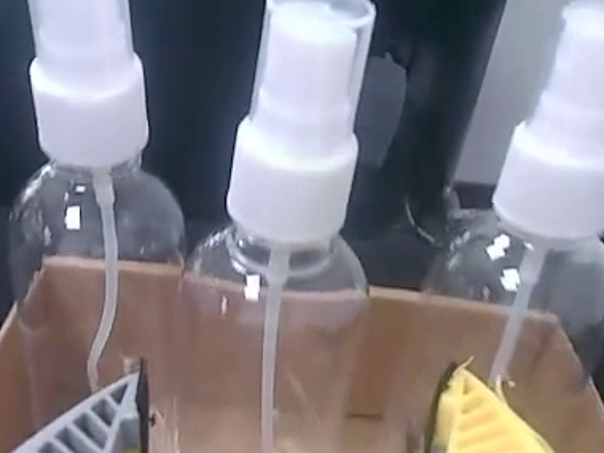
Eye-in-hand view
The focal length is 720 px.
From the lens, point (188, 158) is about 486 mm away.
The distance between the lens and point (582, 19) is 131 mm.
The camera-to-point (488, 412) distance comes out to 119 mm.
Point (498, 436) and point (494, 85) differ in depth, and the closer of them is point (498, 436).
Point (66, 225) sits 147 mm from the camera.
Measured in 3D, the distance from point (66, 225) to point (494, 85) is 1676 mm.
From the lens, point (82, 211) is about 147 mm away.
